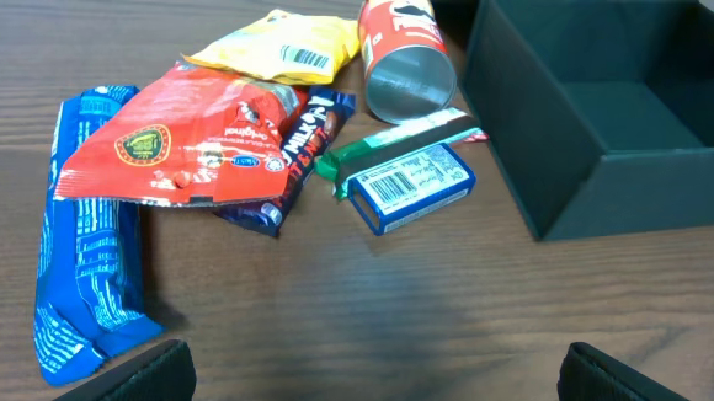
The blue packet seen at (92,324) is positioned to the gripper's left.
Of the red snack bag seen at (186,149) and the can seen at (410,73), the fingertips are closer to the red snack bag.
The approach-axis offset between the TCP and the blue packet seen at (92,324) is seven centimetres.
